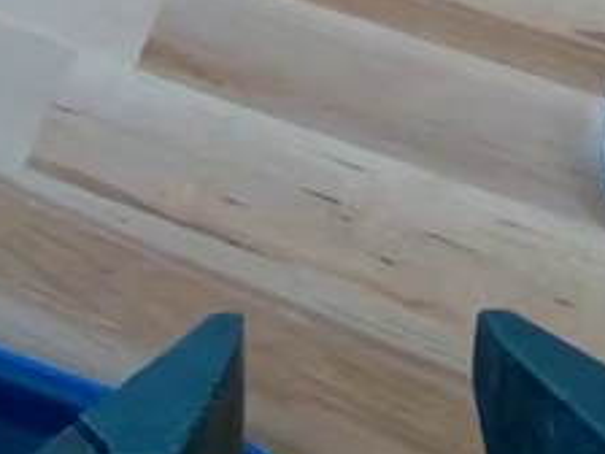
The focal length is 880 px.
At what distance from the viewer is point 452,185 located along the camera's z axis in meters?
0.295

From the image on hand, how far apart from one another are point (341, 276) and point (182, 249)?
55mm

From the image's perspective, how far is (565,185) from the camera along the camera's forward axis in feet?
0.960

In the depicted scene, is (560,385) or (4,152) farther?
(4,152)

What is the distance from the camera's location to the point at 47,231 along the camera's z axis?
0.303 meters

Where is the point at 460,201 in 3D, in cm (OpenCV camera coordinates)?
(5.3, -0.9, 29.4)

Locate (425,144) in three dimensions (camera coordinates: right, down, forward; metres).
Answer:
(0.042, -0.028, 0.299)

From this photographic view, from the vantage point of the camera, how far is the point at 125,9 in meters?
0.317

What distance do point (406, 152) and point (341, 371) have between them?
0.076 metres

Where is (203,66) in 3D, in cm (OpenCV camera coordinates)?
(-3.5, -5.7, 31.0)

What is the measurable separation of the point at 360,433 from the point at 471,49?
13.5 centimetres

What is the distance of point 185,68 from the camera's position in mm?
311

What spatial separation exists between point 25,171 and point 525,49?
0.180m

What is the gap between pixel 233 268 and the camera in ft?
0.969

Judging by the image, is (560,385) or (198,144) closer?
(560,385)

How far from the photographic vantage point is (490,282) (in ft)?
0.946

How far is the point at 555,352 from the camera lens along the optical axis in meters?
0.093

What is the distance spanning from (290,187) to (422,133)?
1.92 inches

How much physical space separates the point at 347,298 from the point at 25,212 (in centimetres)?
11.6

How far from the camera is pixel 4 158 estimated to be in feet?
1.015
